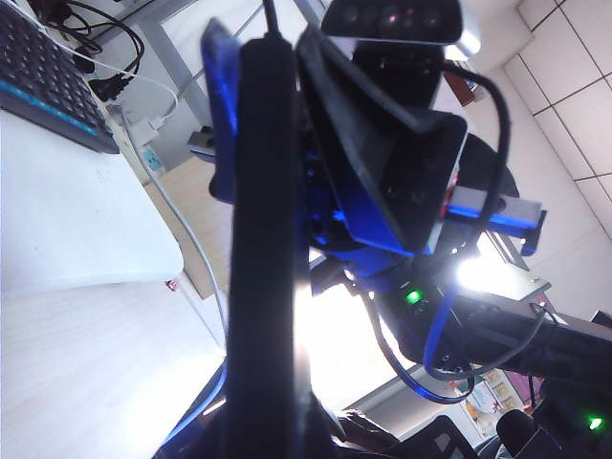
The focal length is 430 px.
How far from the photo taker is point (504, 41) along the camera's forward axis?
10.663 ft

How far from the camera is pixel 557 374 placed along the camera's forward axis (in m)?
0.327

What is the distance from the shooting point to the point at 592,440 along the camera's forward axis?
0.389 metres

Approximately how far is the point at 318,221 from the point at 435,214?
0.190ft

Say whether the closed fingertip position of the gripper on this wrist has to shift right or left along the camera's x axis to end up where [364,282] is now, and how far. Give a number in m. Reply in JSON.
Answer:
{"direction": "right", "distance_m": 0.039}

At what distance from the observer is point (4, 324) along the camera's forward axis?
29.9 cm

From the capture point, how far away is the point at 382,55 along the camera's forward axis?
0.703 ft

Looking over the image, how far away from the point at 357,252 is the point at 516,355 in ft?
0.573

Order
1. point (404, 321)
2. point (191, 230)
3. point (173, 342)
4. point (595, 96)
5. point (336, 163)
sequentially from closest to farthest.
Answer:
point (336, 163), point (404, 321), point (173, 342), point (191, 230), point (595, 96)

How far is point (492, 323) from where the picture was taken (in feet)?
0.977

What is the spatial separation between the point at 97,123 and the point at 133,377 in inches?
10.09

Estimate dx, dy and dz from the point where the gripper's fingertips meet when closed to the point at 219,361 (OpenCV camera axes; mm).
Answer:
(-120, 141, 499)

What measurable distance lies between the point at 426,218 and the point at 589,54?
3.650 meters

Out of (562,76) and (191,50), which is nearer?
(191,50)

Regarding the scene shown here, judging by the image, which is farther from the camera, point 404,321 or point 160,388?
point 160,388

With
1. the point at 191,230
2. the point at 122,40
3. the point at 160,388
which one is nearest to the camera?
the point at 160,388

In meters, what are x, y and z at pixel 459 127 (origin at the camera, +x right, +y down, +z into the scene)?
(0.056, -0.040, 0.168)

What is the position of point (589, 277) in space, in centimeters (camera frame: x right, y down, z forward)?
(230.0, 39.4, 364.5)

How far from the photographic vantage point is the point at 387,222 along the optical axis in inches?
6.04

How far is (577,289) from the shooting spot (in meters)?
3.636

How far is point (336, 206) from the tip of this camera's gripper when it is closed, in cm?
11.0

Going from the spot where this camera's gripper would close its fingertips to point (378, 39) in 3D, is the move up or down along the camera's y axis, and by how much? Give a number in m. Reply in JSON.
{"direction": "up", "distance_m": 0.129}

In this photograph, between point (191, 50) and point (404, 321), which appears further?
point (191, 50)

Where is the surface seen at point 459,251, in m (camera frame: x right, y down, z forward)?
(0.087, 0.012, 0.260)

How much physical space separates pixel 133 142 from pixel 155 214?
0.557 feet

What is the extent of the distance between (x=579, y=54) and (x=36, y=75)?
364.3 centimetres

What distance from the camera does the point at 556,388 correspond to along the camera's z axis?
0.341 metres
